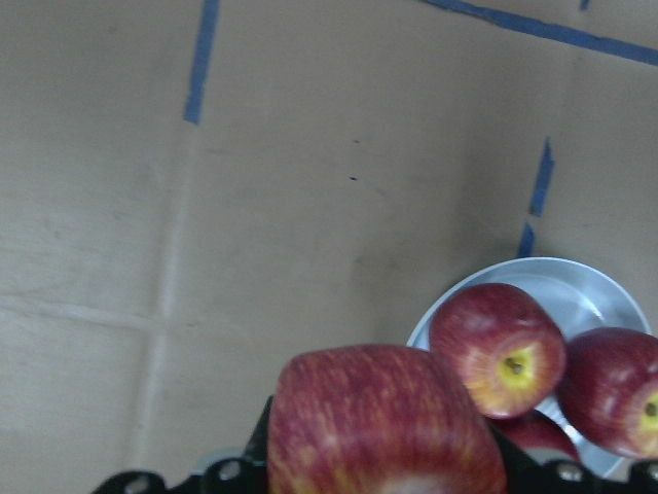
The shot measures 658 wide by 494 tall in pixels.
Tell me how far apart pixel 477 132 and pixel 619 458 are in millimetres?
244

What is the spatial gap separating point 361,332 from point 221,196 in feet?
0.43

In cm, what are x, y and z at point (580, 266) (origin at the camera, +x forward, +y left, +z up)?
(31.4, -16.5, -1.1)

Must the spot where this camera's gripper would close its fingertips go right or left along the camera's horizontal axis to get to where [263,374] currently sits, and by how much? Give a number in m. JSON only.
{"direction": "left", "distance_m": 0.058}

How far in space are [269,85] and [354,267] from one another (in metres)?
0.13

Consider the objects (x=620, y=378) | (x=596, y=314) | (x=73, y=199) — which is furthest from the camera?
(x=596, y=314)

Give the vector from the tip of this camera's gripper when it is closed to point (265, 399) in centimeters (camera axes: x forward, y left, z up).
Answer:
(17.0, 5.7, -4.7)

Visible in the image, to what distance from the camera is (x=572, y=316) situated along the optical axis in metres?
0.34

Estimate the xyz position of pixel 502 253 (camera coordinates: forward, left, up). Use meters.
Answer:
(0.329, -0.118, -0.004)

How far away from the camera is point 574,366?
0.30m

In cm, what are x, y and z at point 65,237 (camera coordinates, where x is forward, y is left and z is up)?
(30.4, 16.9, 0.7)

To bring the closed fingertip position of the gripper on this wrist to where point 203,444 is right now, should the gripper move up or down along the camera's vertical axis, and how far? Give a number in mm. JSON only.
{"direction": "down", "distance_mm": 78}

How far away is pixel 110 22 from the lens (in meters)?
0.29

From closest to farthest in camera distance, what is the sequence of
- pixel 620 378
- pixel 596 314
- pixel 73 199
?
pixel 620 378
pixel 73 199
pixel 596 314

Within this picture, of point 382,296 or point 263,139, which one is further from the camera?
point 382,296

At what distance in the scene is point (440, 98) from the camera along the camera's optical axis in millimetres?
310

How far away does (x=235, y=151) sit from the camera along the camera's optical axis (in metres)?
0.30

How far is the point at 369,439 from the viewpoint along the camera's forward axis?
114 millimetres

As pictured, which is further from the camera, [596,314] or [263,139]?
[596,314]

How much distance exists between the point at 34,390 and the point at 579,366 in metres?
0.35

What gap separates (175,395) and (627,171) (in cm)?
34.6

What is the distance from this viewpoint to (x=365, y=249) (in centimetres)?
32.1

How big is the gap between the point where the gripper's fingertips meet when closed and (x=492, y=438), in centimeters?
4.8

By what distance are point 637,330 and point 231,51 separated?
32.7 centimetres

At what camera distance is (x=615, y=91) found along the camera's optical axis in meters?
0.32

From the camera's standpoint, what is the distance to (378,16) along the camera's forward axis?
300 millimetres

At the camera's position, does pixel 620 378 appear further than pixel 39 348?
No
